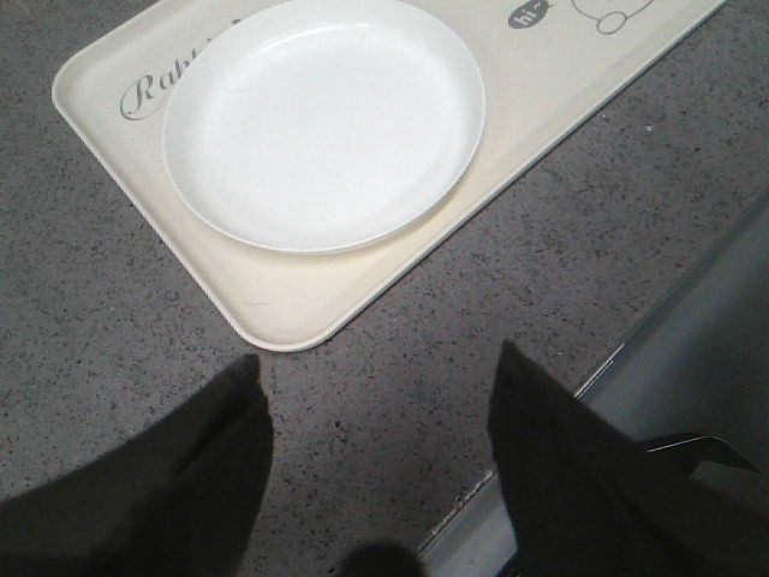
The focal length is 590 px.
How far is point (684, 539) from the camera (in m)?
0.06
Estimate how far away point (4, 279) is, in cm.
33.0
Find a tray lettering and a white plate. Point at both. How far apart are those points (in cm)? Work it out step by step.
Tray lettering: pixel (170, 84), depth ≈ 38.1 cm
White plate: pixel (326, 120), depth ≈ 35.1 cm
Difference across the image ≈ 10.7 cm
Depth difference = 38.1 − 35.1 = 3.0 cm
Distance = √(difference across the image² + depth difference²) = √(10.7² + 3.0²) = 11.1 cm
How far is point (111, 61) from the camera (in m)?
0.40
